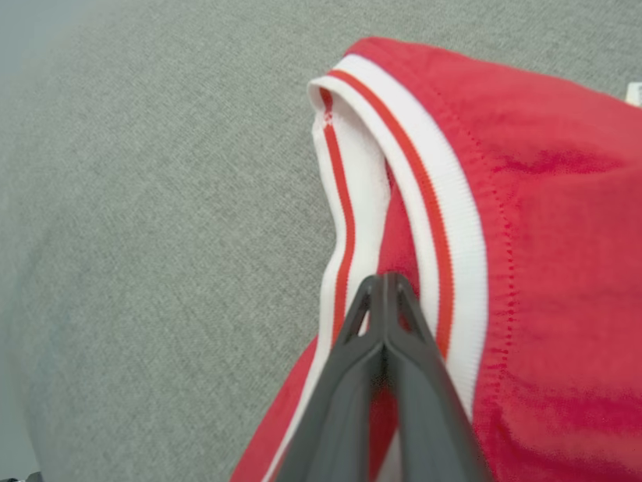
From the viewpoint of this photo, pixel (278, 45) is 21.7 centimeters away.
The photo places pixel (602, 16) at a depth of 15.0 centimeters.
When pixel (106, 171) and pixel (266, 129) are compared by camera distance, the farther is pixel (106, 171).
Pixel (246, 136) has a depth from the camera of 18.7 centimeters.
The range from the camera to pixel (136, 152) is 21.8 centimeters.
